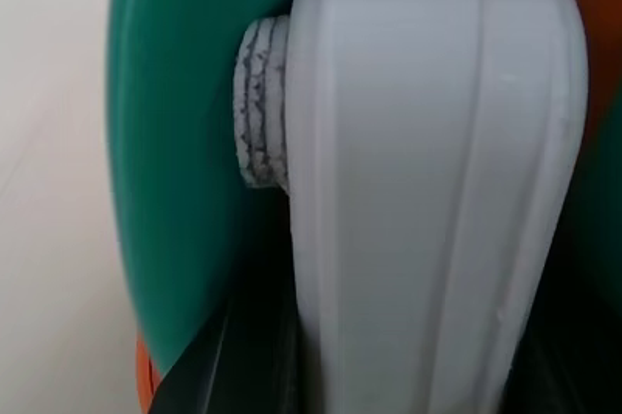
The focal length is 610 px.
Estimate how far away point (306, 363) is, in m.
0.066
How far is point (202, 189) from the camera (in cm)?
6.7
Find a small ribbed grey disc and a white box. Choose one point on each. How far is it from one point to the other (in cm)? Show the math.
Small ribbed grey disc: pixel (264, 106), depth ≈ 6.1 cm
White box: pixel (431, 234), depth ≈ 5.7 cm
Difference across the image ≈ 2.0 cm
Depth difference = 6.1 − 5.7 = 0.4 cm
Straight-line distance = √(difference across the image² + depth difference²) = √(2.0² + 0.4²) = 2.0 cm
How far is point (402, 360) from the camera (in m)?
0.063
